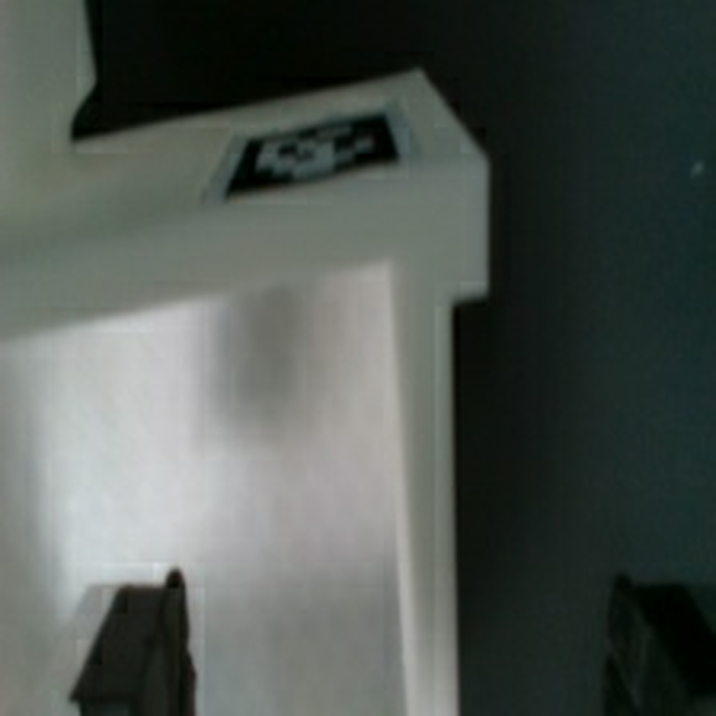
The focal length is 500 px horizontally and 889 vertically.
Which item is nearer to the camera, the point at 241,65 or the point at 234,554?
the point at 241,65

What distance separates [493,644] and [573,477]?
30mm

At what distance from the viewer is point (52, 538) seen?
0.110 metres

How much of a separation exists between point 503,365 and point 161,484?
74mm

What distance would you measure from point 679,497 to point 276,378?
92 mm

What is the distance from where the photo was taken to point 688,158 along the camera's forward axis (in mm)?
99

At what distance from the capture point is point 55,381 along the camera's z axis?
10.2 centimetres

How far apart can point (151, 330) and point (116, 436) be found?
1.6 cm

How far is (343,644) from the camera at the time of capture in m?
0.120

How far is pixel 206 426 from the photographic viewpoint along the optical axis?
0.348 ft

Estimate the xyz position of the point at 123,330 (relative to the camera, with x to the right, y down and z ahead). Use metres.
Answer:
(-0.048, -0.002, 0.100)

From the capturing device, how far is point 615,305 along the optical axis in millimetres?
105

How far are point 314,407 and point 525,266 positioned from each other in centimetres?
4.6

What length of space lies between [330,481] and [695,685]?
6.8cm

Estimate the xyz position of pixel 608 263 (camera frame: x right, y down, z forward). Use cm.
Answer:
(5.0, -1.0, 10.3)

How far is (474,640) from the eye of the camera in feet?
0.400

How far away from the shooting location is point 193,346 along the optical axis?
10.2 centimetres

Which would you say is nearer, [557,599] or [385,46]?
[385,46]

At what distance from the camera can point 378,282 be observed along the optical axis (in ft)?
0.331

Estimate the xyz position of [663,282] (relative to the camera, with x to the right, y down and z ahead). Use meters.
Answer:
(0.062, -0.008, 0.105)

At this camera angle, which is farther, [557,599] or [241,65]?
[557,599]
